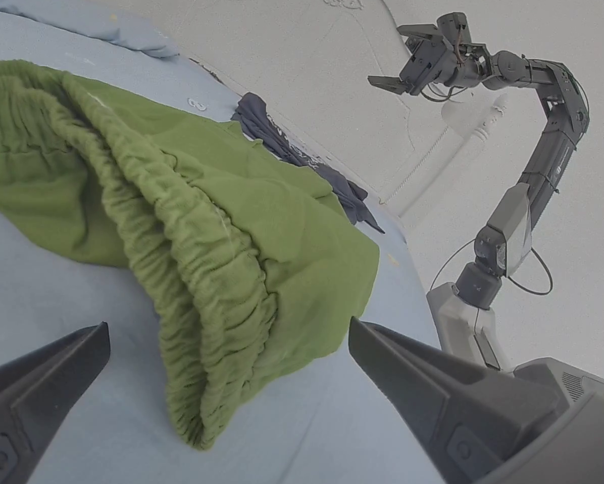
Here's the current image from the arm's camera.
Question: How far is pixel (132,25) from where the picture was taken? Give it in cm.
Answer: Depth: 45.3cm.

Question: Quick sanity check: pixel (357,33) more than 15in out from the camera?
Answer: yep

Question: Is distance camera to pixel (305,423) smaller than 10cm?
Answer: nope

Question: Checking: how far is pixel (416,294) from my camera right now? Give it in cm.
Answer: Approximately 49.9cm.

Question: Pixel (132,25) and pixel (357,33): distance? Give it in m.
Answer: It's about 0.753m.

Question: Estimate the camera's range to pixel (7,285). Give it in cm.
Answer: That's 6.2cm.

